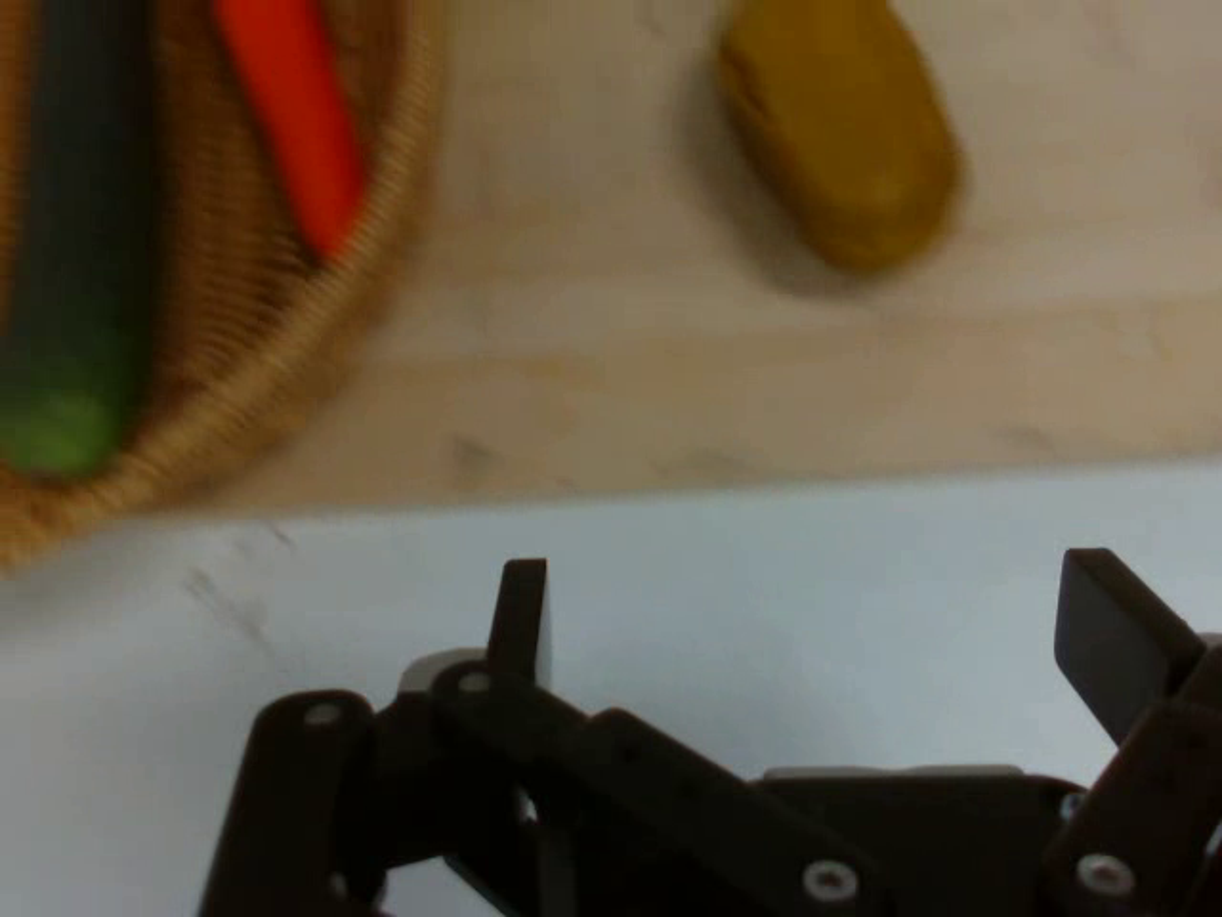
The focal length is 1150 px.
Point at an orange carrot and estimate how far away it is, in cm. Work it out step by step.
Location: (298, 113)
Endpoints: (264, 133), (351, 105)
Apparent span = √((351 − 264)² + (133 − 105)²) = 91 px
Physical span ≈ 2.9 cm
Depth = focal length × physical span ÷ apparent span = 1150 × 2.9 ÷ 91 = 36.6 cm
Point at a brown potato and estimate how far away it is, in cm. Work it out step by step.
Location: (839, 127)
Endpoints: (751, 162), (934, 84)
Apparent span = √((934 − 751)² + (162 − 84)²) = 199 px
Physical span ≈ 5.5 cm
Depth = focal length × physical span ÷ apparent span = 1150 × 5.5 ÷ 199 = 31.8 cm
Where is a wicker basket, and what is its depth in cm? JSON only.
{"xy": [266, 362], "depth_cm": 32.2}
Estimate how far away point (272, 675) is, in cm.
34.6
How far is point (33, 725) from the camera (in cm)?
35.1
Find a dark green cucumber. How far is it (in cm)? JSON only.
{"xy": [77, 251], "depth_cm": 33.0}
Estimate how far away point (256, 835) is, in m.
0.108
